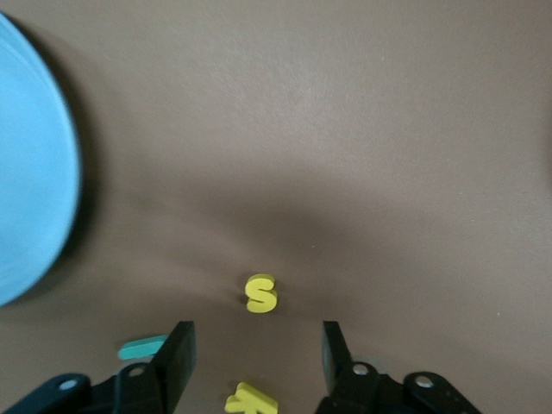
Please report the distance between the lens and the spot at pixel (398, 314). 9.0 inches.
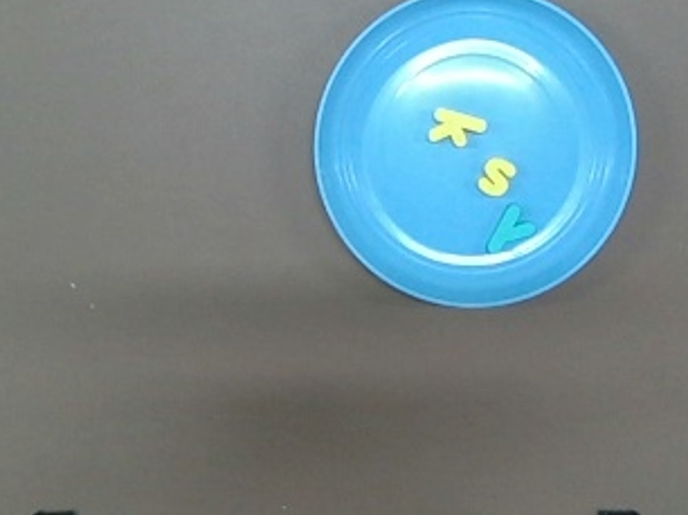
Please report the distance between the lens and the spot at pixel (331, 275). 22.4 inches.
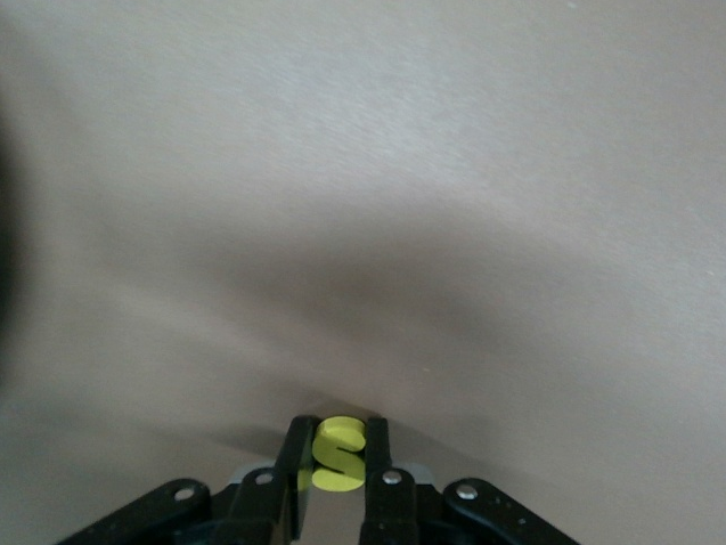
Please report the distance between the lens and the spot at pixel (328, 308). 5.9 inches.
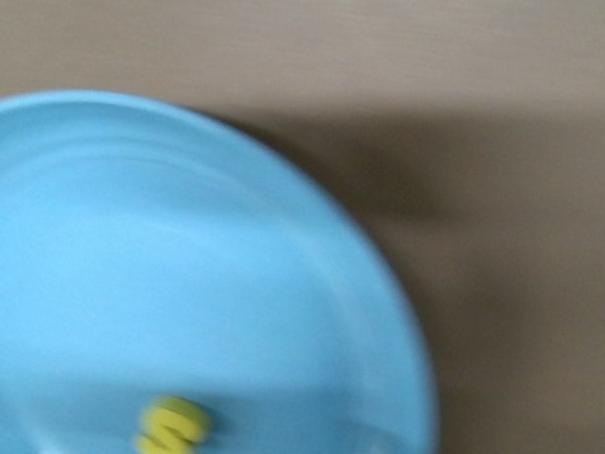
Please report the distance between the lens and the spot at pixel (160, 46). 7.0 inches.
